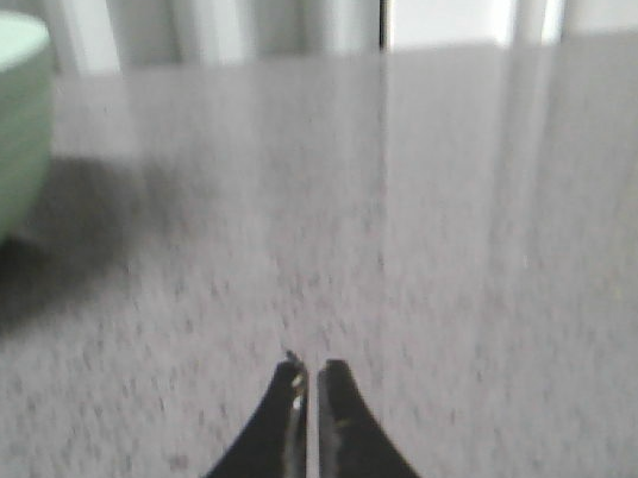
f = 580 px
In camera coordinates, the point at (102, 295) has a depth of 25 cm.
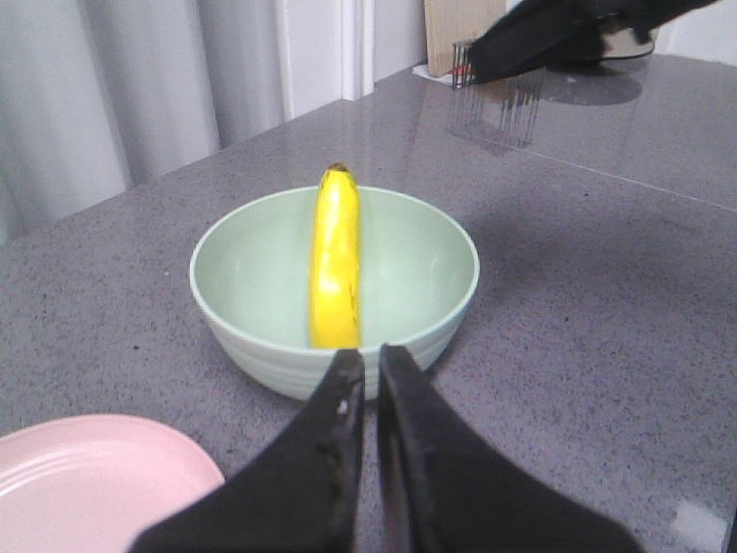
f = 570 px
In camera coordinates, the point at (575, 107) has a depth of 90 cm.
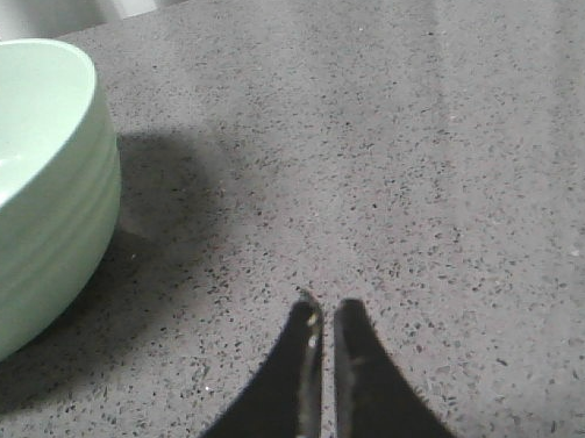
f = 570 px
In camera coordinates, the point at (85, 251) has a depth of 24 cm.
